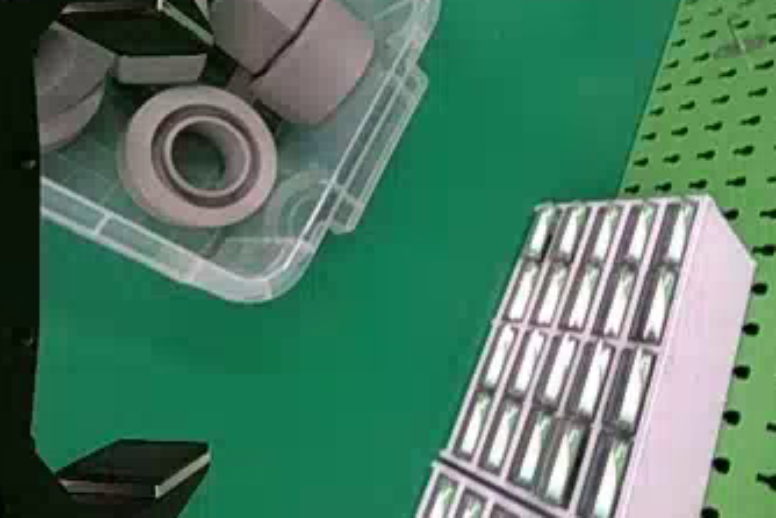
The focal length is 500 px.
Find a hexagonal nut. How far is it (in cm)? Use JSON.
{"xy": [263, 5], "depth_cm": 33.8}
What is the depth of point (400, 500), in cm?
52.7
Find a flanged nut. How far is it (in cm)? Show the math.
Position in the image: (198, 110)
Endpoints: (197, 87), (197, 226)
Size in the image = 226 - 87 = 139 px
True size ≈ 9.6 cm
Depth = focal length · true size / size in the image = 500 · 9.6 / 139 = 34.5 cm
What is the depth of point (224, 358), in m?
0.413
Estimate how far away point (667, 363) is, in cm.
44.9
